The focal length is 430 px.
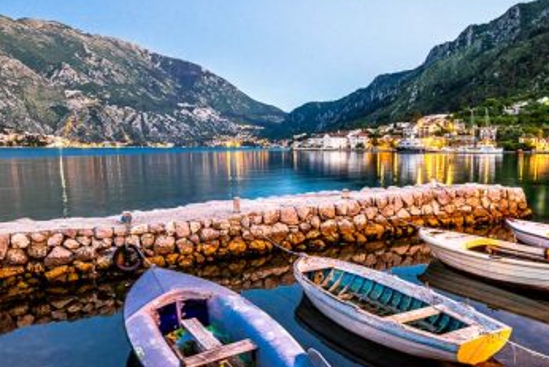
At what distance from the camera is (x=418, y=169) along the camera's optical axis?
7645 cm

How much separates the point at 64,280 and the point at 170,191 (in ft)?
108

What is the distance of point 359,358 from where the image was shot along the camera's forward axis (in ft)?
31.1

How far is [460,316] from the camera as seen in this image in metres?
8.60

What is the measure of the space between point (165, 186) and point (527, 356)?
4820 centimetres

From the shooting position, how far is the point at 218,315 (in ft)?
31.0

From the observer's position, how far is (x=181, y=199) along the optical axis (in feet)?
138

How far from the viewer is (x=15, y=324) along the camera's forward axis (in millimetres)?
13072

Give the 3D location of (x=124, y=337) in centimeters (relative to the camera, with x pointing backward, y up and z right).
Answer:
(-1168, -401, -379)

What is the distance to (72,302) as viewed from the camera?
1452cm

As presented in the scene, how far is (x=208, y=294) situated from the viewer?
32.4 ft

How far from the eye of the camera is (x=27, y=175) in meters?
67.9

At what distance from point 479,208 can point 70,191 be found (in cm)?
4160

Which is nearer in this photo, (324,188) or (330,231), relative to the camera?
(330,231)

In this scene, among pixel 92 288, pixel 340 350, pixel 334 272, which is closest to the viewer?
pixel 340 350

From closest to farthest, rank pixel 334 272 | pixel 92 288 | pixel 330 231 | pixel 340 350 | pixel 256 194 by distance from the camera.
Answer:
pixel 340 350
pixel 334 272
pixel 92 288
pixel 330 231
pixel 256 194

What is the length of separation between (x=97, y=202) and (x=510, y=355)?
3771 centimetres

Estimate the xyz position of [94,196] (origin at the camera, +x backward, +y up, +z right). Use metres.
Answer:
(-45.04, -1.38, -17.16)

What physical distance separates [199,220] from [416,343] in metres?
11.9

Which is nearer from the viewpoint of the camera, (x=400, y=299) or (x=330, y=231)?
(x=400, y=299)

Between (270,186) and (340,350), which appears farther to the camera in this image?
(270,186)

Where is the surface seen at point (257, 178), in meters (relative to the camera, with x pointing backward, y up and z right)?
(-65.12, 0.56, -2.08)

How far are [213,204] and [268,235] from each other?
4.60m
